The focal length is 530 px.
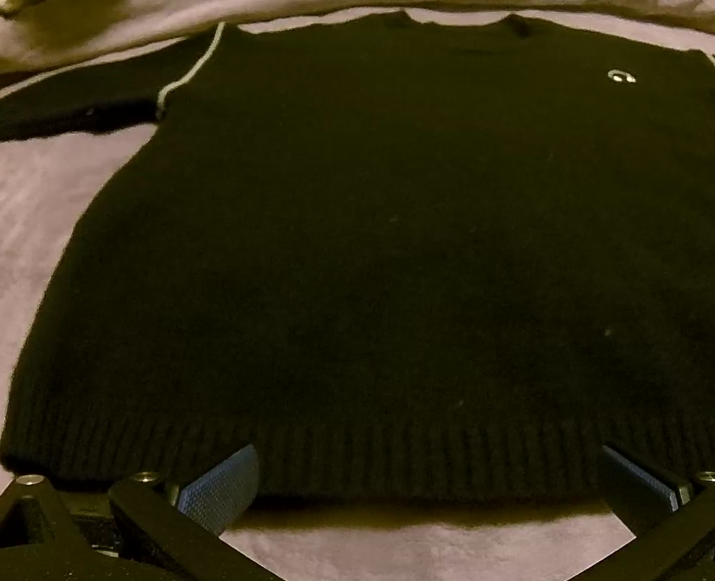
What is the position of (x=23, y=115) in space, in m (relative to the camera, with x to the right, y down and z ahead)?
(-0.393, -0.204, 0.504)

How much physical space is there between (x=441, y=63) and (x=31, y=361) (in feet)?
1.490

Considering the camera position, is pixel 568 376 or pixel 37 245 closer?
pixel 568 376

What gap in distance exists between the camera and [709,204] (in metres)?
0.308

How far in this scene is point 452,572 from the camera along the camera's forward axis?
0.177m

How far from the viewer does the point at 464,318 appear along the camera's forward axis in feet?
0.824

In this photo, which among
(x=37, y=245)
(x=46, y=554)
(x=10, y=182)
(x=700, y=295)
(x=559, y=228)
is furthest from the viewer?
(x=10, y=182)

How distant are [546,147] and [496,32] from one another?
1.033 feet

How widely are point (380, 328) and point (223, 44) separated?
47.4cm

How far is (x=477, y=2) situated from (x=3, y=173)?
676 mm

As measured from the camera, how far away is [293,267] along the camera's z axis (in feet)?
0.926

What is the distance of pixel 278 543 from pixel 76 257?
20.3cm

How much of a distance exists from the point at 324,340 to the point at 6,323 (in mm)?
221

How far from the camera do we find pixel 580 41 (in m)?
0.562

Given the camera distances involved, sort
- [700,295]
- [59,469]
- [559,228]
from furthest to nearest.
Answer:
[559,228] → [700,295] → [59,469]

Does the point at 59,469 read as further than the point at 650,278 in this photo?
No

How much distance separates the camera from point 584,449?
0.647ft

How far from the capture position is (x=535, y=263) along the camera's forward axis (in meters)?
0.275

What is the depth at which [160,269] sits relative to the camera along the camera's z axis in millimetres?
283

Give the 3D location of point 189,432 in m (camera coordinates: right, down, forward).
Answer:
(-0.072, 0.059, 0.213)

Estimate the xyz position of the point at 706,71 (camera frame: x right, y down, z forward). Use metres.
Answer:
(0.394, -0.263, 0.480)

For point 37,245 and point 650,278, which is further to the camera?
point 37,245

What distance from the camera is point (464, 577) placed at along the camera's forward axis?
0.575ft
